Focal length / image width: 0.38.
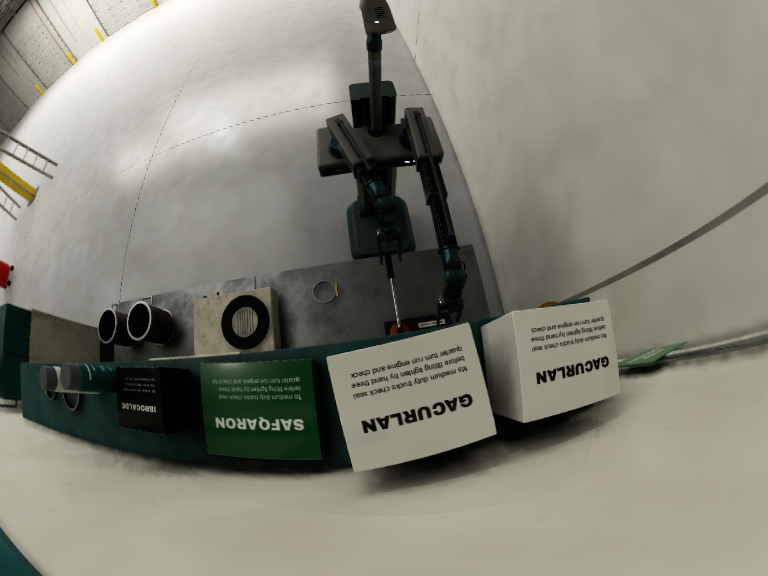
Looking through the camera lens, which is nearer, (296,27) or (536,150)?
(536,150)

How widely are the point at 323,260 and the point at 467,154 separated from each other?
63.14 inches

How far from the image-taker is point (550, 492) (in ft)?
0.81

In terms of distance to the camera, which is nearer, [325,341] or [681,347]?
[681,347]

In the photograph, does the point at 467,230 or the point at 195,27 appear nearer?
the point at 467,230

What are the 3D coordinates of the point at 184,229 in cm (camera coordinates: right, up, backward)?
(-204.2, 59.9, -244.6)

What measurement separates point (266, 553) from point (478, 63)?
261.7 centimetres

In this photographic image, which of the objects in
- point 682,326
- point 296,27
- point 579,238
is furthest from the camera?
point 296,27

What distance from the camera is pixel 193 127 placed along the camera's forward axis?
9.506ft

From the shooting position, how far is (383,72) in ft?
10.15

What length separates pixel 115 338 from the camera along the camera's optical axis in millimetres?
1076

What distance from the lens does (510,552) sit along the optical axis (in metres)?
0.16

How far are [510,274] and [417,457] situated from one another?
191.0cm

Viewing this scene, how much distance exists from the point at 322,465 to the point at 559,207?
1.53 metres

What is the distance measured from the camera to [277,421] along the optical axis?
0.49 meters

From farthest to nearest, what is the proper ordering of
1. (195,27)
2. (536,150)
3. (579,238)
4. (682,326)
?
(195,27), (536,150), (579,238), (682,326)

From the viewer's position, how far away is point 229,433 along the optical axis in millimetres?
484

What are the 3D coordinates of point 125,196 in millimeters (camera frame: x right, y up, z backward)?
(-3417, 1210, -2623)

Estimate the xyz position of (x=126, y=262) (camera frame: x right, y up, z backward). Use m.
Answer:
(-2.902, 0.287, -2.356)

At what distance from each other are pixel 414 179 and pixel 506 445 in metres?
2.48

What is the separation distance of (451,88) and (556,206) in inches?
71.97

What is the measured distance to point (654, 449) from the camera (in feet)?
0.71

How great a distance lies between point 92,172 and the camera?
283.9 cm
